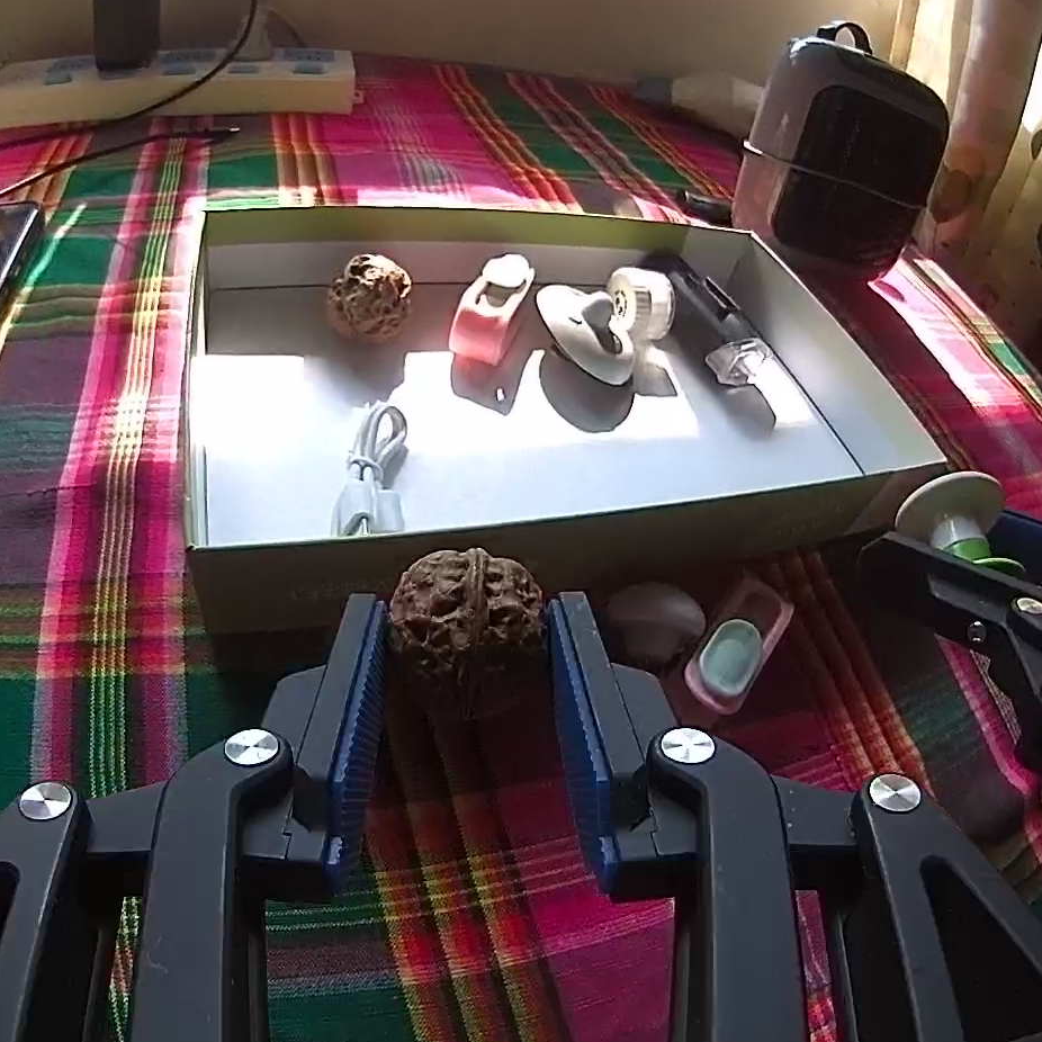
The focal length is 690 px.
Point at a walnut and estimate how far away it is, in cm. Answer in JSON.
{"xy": [468, 645], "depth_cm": 10.8}
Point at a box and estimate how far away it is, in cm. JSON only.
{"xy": [587, 482], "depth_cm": 21.4}
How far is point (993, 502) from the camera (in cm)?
14.8
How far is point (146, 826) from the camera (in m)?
0.066
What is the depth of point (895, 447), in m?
0.226
